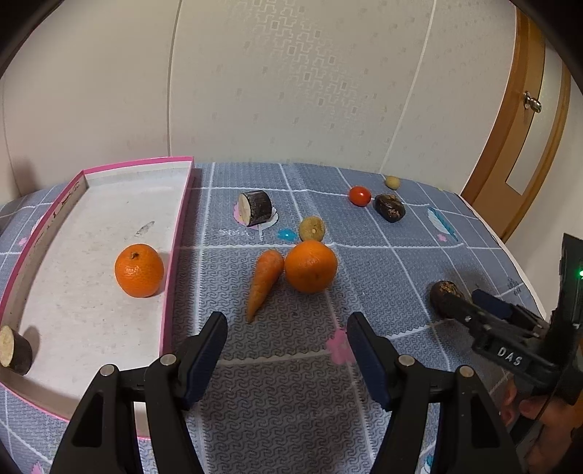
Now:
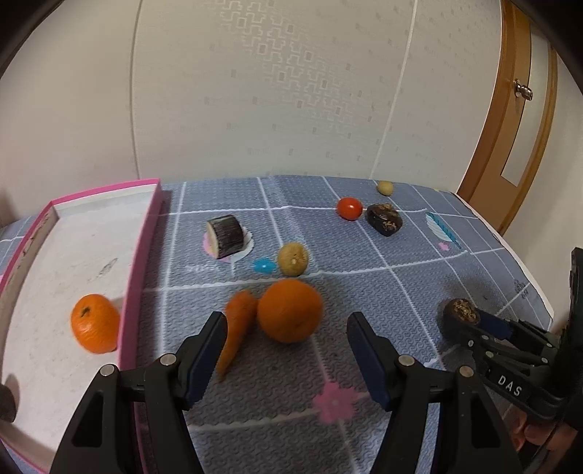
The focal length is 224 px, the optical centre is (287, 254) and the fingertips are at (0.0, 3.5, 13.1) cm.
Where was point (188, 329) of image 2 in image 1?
[222, 279]
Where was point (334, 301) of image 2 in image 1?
[344, 266]
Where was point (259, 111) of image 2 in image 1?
[284, 106]
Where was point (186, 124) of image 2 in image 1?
[219, 111]
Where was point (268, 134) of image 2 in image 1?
[290, 127]
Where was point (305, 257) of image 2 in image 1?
[322, 229]
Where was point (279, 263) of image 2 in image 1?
[300, 233]
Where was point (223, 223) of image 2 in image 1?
[255, 196]
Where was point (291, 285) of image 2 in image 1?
[312, 246]
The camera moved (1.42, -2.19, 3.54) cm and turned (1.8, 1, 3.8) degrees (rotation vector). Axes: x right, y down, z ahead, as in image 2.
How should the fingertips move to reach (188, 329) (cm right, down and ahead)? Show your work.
Match in image 1: (222, 279)
Lens distortion: too large to triangulate
Depth ~ 13.7 cm
Right of the camera ~ -6.8 cm
Down from the camera ~ 5.2 cm
Offset = (right, down, depth) - fingertips = (-6.8, 5.2, 13.7) - (0.0, 3.5, 13.1) = (-6.8, 1.7, 0.6) cm
Would closing now pinch that exact spot? no
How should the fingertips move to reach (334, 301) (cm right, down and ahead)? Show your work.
Match in image 1: (344, 266)
Lens distortion: small
Corrected for the turn = (344, 266) rotated by (-1.8, -1, -3.8) degrees = (341, 269)
Disparity in y = 269 - 301 = -32 px
Pixels from centre = 269 - 254 = 15 px
Depth = (focal length * move down - pixels from centre * move ahead) / disparity = (224 * (-2.19) - 15 * 3.54) / (-32) = (-490.56 - 53.1) / (-32) = -543.66 / (-32) = 17.0 cm
Right of the camera ~ 3.7 cm
Down from the camera ~ 3.7 cm
Offset = (right, down, depth) - fingertips = (3.7, 3.7, 17.0) - (0.0, 3.5, 13.1) = (3.7, 0.2, 3.9) cm
Would closing now pinch that exact spot? no
